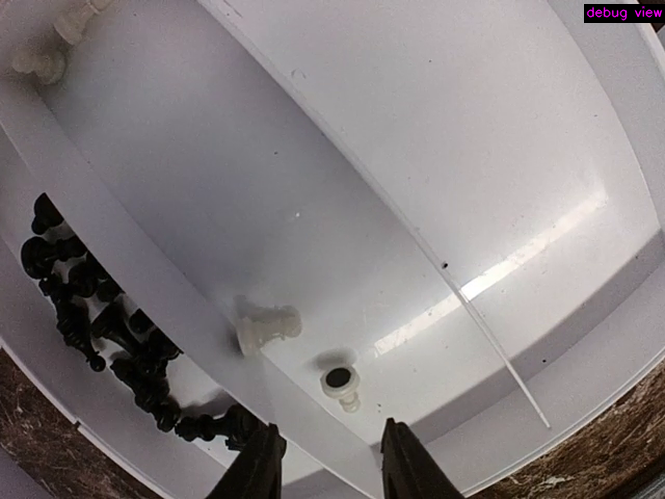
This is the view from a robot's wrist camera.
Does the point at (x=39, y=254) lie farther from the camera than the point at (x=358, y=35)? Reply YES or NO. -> YES.
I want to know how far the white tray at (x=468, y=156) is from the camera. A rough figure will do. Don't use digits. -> Eleven centimetres.
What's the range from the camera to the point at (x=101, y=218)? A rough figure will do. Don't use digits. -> Twelve centimetres.
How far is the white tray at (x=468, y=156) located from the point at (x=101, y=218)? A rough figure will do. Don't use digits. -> Thirteen centimetres.
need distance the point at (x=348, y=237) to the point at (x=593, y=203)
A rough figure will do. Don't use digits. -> Ten centimetres.
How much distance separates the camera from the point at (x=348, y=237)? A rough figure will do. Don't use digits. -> Thirteen centimetres.
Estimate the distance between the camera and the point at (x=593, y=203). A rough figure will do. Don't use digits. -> Eleven centimetres.
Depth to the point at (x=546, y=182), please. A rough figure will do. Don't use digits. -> Eleven centimetres.
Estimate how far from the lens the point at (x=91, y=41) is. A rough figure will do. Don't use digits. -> Eleven centimetres.
